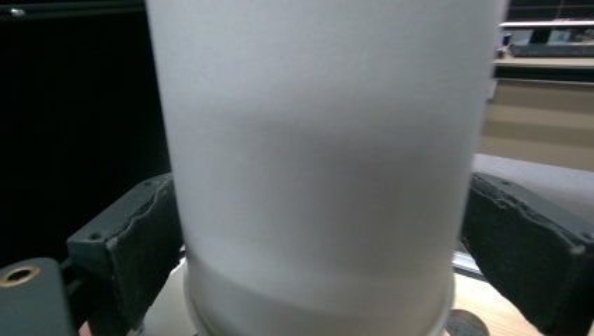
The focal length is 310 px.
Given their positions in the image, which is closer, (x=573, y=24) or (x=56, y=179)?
(x=56, y=179)

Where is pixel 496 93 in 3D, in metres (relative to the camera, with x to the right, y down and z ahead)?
(0.846, -0.315, 1.275)

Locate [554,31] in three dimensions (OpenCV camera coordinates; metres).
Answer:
(1.161, -0.614, 1.363)

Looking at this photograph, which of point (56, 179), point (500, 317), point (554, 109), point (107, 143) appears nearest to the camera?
point (500, 317)

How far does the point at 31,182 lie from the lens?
902 mm

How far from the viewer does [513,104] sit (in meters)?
1.266

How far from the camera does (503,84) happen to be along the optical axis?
125.0 centimetres

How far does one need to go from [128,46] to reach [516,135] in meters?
1.595

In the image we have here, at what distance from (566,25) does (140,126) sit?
1863 millimetres

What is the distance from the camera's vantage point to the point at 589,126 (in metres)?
1.187

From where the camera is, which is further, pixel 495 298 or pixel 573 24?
pixel 573 24

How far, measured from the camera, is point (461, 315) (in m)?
0.386

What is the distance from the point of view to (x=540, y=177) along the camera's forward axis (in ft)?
4.389

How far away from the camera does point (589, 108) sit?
116.3cm

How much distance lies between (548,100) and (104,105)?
167.8 centimetres

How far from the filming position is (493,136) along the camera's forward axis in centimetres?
135.6

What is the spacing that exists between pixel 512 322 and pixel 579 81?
824 mm

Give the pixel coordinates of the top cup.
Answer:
[315, 174]
